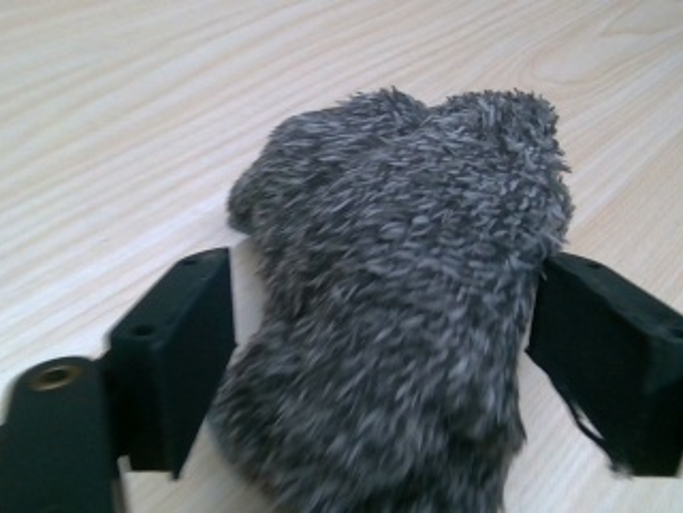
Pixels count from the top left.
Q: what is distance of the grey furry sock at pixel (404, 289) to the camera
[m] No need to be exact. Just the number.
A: 0.08
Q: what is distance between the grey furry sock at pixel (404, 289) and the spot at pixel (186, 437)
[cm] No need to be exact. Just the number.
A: 4
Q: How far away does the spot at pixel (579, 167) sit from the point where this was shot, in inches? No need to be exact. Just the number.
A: 8
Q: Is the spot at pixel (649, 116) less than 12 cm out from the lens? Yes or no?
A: no
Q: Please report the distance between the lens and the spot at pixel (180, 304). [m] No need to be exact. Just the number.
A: 0.08
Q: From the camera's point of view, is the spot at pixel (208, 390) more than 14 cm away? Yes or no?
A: no
